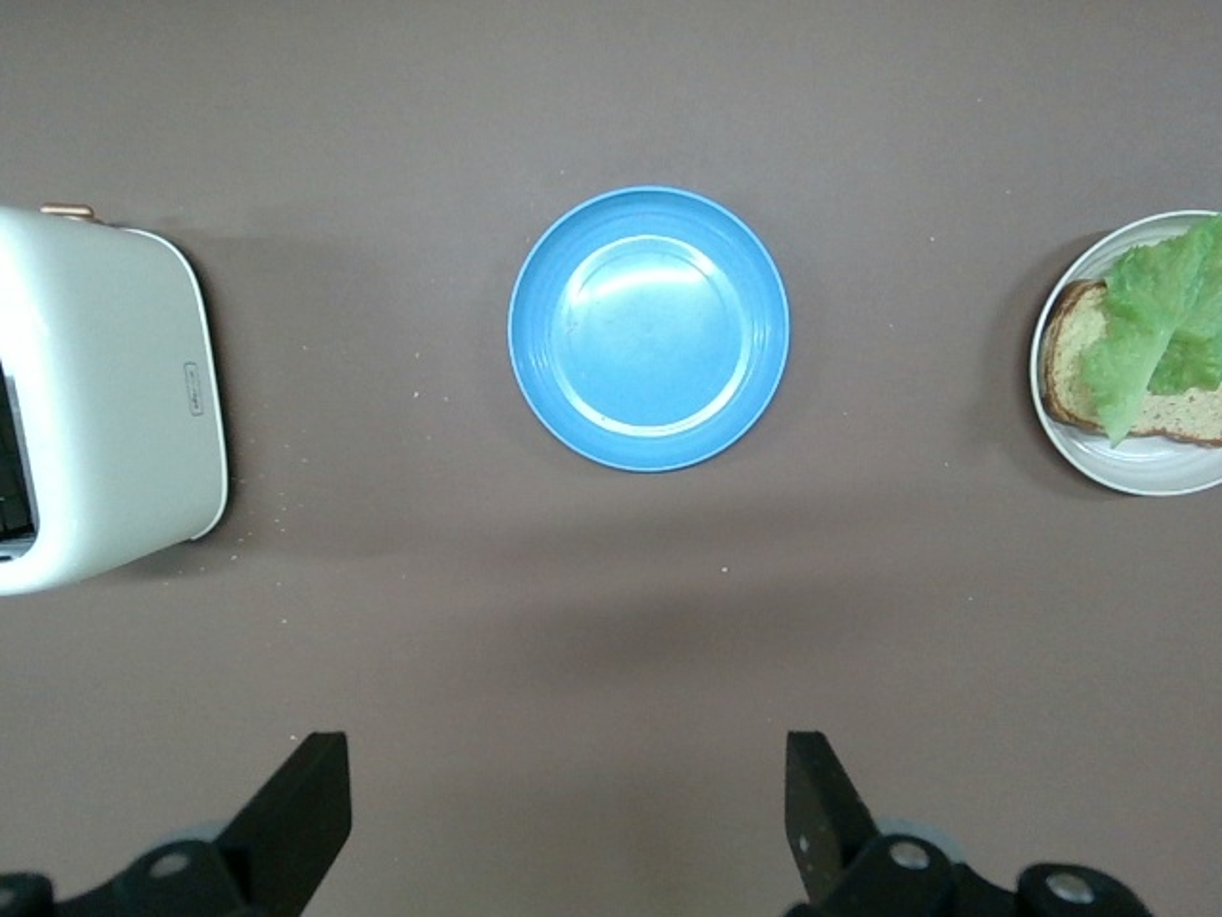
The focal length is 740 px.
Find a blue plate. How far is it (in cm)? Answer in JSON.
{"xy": [646, 306], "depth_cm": 53.8}
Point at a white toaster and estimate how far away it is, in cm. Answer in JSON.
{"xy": [111, 434], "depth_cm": 44.0}
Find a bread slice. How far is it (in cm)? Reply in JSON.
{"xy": [1190, 419], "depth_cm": 53.0}
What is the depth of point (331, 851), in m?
0.139
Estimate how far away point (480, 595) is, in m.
0.585
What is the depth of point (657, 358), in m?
0.544
